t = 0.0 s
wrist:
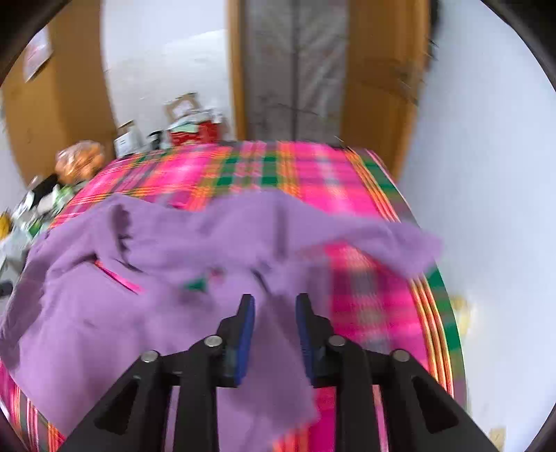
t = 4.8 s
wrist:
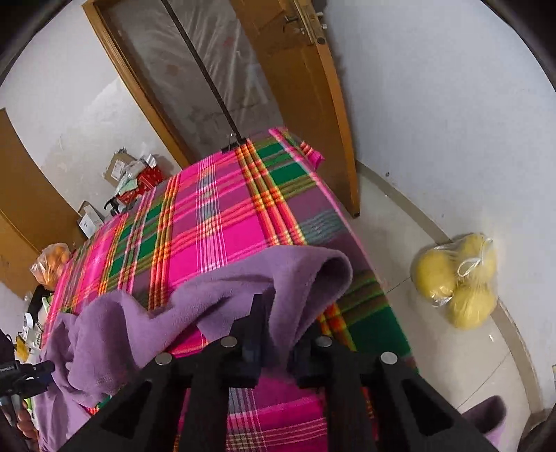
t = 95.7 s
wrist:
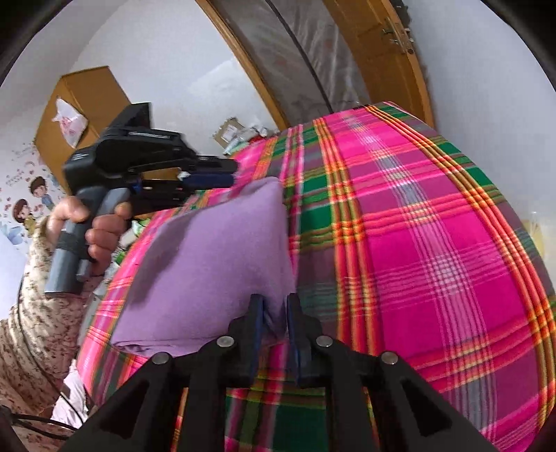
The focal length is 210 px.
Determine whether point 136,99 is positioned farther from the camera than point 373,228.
yes
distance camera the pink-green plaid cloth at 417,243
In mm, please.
143
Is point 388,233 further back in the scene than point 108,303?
no
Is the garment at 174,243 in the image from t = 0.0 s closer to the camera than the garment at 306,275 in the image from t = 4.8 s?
no
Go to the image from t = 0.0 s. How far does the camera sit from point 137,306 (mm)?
183
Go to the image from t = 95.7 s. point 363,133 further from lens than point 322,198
yes
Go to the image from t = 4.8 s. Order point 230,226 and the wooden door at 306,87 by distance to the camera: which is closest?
point 230,226
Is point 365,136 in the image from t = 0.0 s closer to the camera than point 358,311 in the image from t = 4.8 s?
no
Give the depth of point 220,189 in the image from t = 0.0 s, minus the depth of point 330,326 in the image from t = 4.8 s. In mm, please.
207
